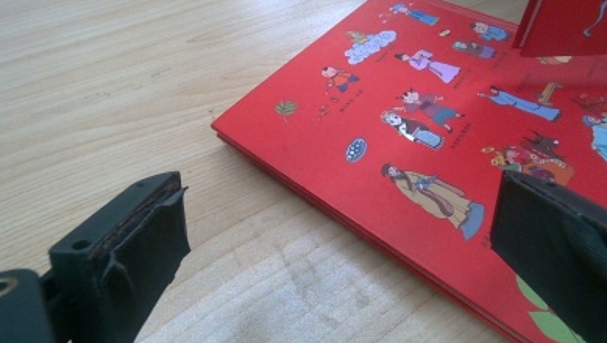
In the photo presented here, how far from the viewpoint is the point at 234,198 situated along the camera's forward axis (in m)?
0.173

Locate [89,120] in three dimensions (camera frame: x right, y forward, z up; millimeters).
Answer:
(-133, 208, 32)

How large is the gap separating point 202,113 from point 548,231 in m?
0.186

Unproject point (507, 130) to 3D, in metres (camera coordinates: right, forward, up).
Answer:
(0.100, 0.164, 0.020)

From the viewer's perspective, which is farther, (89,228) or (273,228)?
(273,228)

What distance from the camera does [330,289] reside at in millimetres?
146

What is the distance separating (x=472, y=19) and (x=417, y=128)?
10.5 centimetres

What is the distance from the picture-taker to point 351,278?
5.85 inches

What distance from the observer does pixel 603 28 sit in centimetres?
17.3

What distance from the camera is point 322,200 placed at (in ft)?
0.494

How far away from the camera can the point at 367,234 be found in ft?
0.472

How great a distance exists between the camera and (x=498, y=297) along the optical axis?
4.55 inches

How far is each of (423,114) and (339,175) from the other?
0.057 m

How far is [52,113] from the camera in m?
0.213

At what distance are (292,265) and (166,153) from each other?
3.88 inches

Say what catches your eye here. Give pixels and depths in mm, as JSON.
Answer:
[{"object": "flat book", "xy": [440, 134], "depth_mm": 165}]

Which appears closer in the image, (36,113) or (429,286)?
(429,286)

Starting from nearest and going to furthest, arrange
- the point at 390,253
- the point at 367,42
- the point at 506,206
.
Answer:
the point at 506,206, the point at 390,253, the point at 367,42
